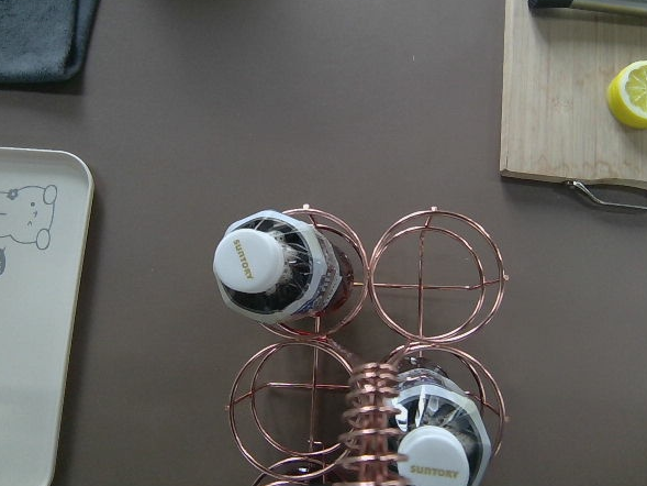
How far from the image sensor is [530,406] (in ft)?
1.459

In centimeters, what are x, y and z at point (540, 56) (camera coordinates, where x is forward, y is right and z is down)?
(49.0, 21.0, -18.0)

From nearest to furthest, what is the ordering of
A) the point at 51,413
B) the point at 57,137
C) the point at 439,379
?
1. the point at 439,379
2. the point at 51,413
3. the point at 57,137

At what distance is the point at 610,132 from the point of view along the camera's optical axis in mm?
476

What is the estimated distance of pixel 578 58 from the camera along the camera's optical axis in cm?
49.0

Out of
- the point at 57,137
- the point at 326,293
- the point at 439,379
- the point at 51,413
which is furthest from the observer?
the point at 57,137

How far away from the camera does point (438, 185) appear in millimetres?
478

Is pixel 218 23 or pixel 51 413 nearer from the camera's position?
pixel 51 413

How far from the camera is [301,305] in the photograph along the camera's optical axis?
0.271 m

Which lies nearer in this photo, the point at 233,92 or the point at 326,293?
the point at 326,293

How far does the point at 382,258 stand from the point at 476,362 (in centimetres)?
12.1

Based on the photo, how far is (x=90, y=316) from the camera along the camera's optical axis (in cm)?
44.8

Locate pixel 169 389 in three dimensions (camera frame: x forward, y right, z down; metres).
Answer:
(0.439, -0.132, 0.126)

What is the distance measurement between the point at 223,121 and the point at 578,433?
425 mm

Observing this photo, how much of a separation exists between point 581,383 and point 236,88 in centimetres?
41.5

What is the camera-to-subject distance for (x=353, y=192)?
475 millimetres

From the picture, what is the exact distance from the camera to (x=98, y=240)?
46.0 cm

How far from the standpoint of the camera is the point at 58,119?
0.479 meters

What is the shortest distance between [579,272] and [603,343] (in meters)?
0.067

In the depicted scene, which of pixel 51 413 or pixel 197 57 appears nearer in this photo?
pixel 51 413

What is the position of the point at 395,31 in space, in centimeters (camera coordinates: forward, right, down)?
(50.5, 7.2, -21.0)

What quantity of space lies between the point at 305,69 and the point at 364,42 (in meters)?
0.065

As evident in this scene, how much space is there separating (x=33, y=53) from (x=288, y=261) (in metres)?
0.387
